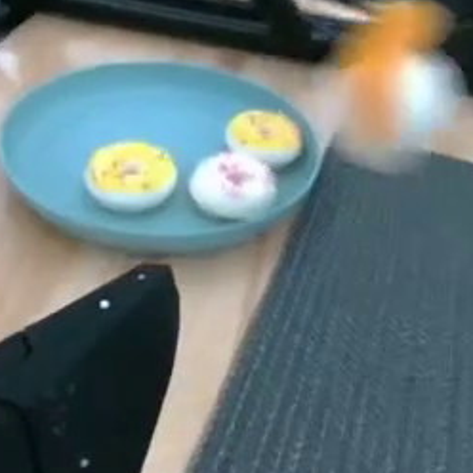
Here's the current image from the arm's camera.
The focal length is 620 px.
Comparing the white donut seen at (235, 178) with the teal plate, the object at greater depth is the teal plate.
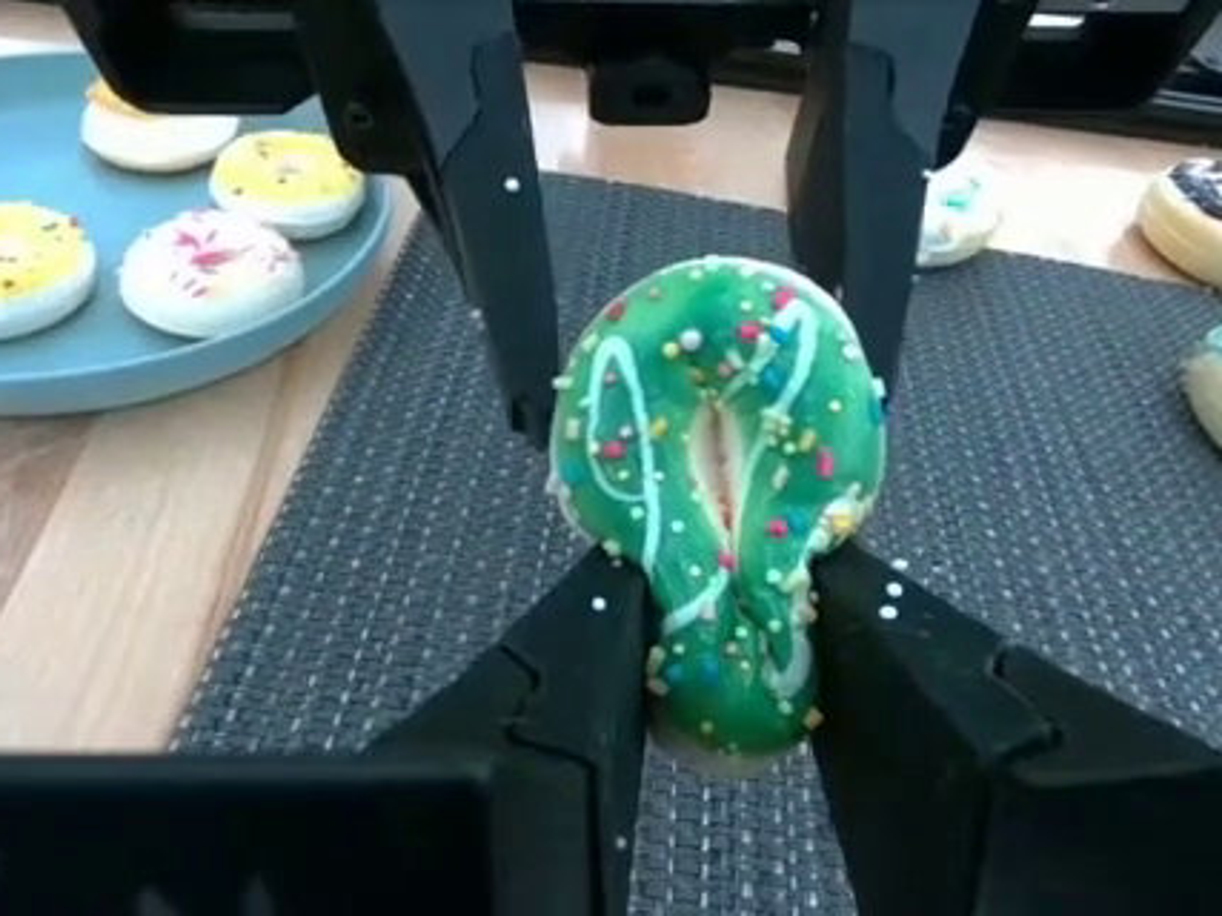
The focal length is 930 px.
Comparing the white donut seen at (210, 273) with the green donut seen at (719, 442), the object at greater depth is the white donut.
